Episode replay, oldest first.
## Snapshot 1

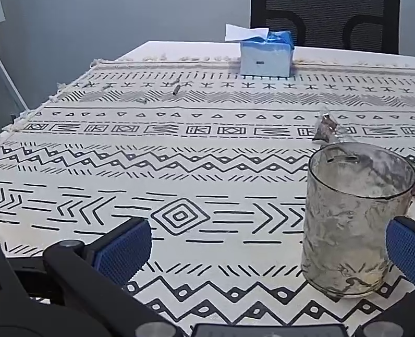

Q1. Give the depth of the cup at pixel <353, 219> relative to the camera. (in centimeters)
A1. 23.3 centimetres

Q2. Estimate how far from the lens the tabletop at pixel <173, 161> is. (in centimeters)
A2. 47.0 centimetres

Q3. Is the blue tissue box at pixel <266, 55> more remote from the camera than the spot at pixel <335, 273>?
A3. Yes

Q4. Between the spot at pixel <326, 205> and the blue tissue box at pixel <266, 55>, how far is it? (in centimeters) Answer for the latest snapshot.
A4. 54.7 centimetres

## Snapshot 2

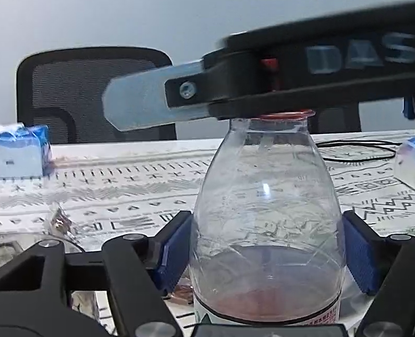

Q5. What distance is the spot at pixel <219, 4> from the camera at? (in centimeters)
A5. 165.7 centimetres

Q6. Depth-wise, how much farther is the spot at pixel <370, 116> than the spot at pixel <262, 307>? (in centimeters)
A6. 178.8 centimetres

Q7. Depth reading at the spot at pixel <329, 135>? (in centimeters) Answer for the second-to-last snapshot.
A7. 48.3 centimetres

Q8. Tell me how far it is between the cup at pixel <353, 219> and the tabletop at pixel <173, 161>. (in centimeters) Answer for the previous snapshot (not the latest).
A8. 27.4 centimetres

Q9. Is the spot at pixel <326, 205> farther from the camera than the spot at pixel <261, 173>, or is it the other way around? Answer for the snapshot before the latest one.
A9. The spot at pixel <261, 173>

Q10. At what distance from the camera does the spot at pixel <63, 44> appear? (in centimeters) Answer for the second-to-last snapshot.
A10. 194.0 centimetres

